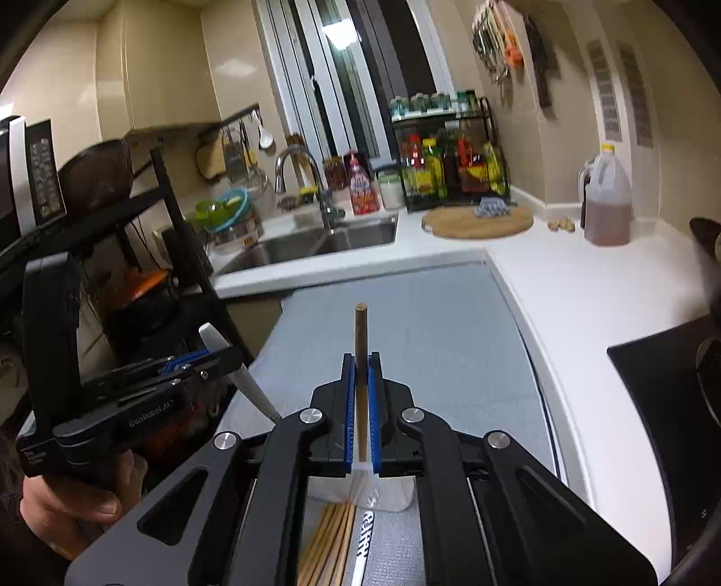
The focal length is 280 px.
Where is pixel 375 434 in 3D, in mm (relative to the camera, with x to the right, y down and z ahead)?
(5, 42, 75)

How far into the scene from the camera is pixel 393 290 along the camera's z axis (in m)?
0.62

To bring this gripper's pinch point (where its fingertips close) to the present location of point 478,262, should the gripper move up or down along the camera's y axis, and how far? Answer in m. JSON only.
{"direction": "up", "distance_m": 0.115}

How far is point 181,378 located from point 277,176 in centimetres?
86.8

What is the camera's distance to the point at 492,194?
88.4 cm

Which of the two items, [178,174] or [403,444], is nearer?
[403,444]

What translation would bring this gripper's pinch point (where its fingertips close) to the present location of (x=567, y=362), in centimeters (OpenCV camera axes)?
(25.8, 4.8, 13.8)

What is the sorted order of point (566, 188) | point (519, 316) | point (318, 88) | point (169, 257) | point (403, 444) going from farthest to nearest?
point (318, 88) → point (169, 257) → point (566, 188) → point (519, 316) → point (403, 444)

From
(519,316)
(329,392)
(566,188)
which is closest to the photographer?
(329,392)

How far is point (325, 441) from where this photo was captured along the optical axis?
2.90 inches

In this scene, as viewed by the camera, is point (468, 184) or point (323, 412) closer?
point (323, 412)

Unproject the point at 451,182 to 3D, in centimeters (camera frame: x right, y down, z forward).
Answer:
(34.6, -42.4, 94.4)

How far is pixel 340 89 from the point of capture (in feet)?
3.28

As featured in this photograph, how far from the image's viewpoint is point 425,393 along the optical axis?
1.186ft

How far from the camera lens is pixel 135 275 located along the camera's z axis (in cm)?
60.6

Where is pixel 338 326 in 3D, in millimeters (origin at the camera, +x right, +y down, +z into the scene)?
(-44, 62, 555)

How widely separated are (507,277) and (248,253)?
1.00m

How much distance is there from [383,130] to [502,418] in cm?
117.4

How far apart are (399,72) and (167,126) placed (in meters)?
0.99

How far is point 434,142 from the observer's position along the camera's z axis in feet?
2.94

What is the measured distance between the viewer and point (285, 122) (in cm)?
105.2

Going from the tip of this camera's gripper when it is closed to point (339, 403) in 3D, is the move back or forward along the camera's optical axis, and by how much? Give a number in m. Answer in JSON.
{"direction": "back", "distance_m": 0.039}

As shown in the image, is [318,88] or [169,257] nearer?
[169,257]

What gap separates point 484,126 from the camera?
2.809 ft

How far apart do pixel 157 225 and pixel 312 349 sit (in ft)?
3.11

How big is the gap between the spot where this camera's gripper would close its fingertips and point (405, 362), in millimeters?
311

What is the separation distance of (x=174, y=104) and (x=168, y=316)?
85.5 cm
